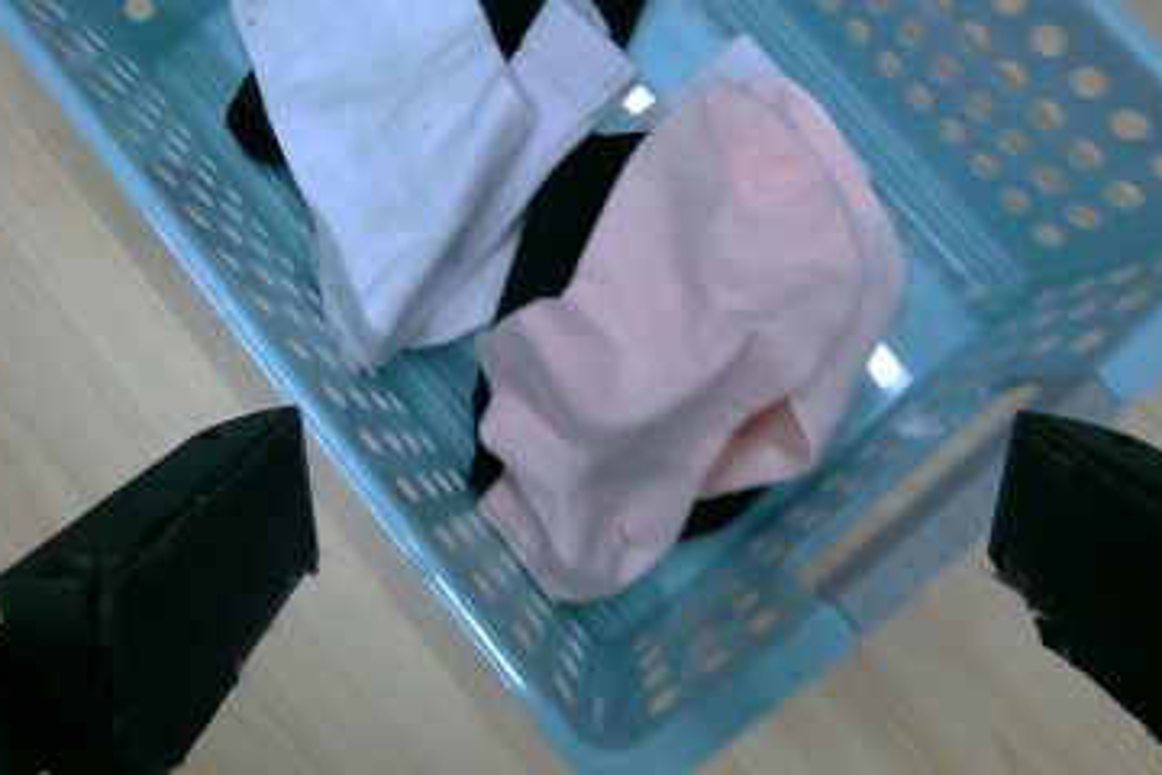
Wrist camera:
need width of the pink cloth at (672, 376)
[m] 0.09 metres or so.
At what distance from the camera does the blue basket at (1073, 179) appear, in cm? Somewhere near 20 centimetres.
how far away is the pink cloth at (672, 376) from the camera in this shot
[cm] Approximately 19 centimetres.
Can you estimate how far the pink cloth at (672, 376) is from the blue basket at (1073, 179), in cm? Approximately 13 centimetres.
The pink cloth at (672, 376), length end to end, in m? It comes to about 0.17 metres.
